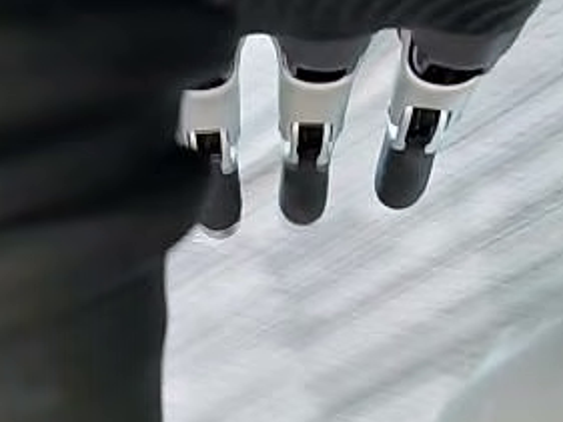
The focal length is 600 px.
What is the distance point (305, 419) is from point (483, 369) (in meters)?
0.177

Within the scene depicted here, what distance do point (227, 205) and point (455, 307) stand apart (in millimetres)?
420

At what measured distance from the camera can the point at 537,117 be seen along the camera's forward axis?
0.542 metres

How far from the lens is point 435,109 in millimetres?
150

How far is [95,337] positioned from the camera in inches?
2.33

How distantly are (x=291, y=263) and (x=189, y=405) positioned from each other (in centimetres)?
19.1

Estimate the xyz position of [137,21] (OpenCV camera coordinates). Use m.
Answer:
(-0.013, -0.017, 0.055)

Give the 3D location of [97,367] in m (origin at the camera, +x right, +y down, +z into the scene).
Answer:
(-0.019, 0.016, 0.060)

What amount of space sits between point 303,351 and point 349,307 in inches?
2.55

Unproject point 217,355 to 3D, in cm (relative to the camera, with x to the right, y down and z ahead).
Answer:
(-6.7, 15.2, 62.5)

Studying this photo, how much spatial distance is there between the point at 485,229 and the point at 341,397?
20.8 cm

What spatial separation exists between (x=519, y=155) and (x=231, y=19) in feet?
1.710

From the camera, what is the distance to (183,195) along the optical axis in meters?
0.065

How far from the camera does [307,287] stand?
0.599m

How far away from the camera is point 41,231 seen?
0.053m

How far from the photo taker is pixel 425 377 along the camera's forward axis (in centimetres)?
55.3

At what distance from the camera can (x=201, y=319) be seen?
0.635 meters

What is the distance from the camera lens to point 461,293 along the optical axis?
0.549 meters
